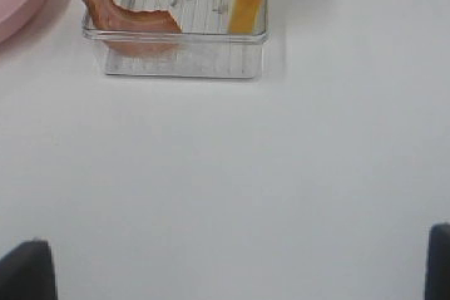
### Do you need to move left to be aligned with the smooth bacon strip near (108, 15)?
Yes.

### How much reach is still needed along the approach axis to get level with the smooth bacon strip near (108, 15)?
0.345 meters.

